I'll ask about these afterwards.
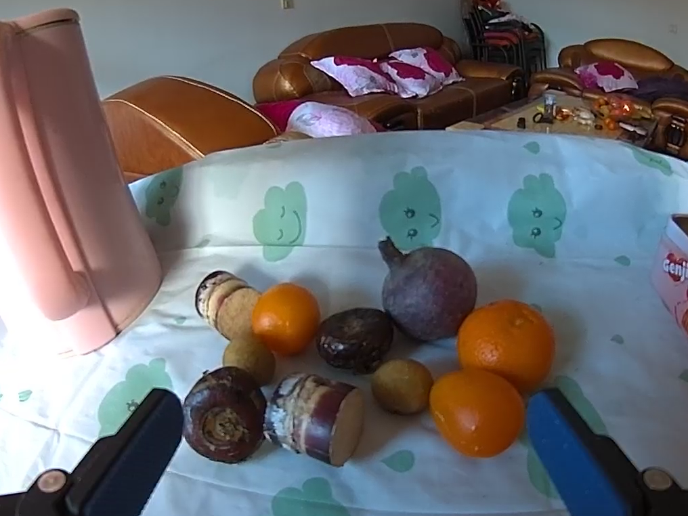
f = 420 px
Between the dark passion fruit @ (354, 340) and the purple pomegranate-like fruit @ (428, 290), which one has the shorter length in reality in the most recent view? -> the dark passion fruit
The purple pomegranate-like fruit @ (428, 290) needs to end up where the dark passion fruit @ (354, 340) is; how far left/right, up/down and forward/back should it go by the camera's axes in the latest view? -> left by 35 mm, then down by 22 mm, then back by 5 mm
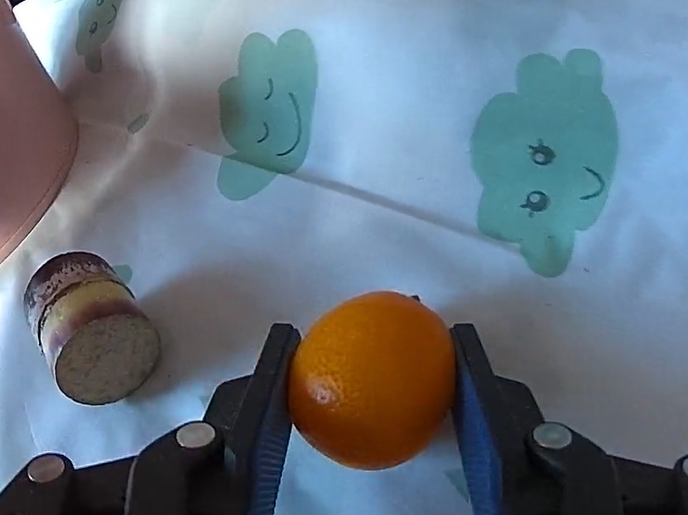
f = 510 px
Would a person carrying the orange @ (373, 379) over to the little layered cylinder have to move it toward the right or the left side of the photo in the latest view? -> left
